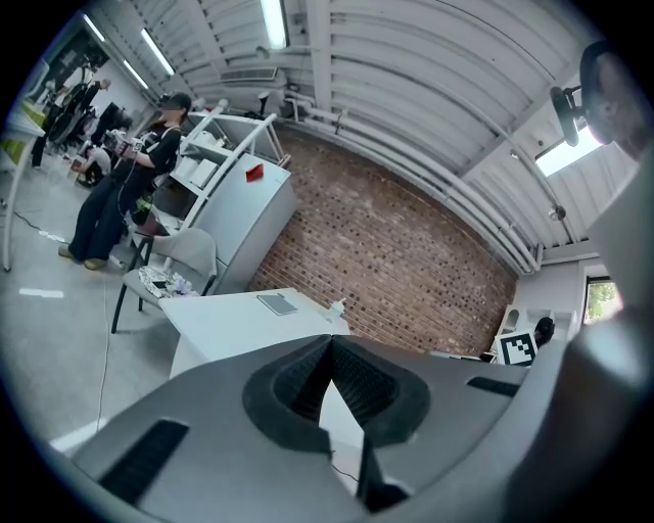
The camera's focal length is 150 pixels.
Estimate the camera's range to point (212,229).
I'd say 103.9 cm.
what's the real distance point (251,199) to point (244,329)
I get 99.1 cm.
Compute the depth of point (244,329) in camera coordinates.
Point (244,329) sits about 41.1 cm away.
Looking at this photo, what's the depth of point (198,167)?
Somewhere near 110.1 cm.
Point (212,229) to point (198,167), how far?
Around 74.6 cm.
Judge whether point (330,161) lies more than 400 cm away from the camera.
no
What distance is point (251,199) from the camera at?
Depth: 106.4 cm.
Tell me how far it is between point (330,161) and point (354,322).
Looks like 194.0 cm.
